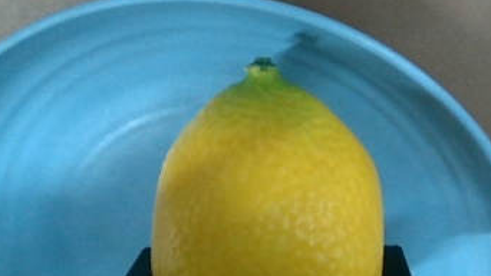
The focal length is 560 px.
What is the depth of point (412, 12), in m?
0.168
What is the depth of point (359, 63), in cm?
16.8
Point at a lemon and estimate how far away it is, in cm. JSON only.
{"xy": [267, 239], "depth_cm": 11.9}
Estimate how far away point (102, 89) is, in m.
0.174
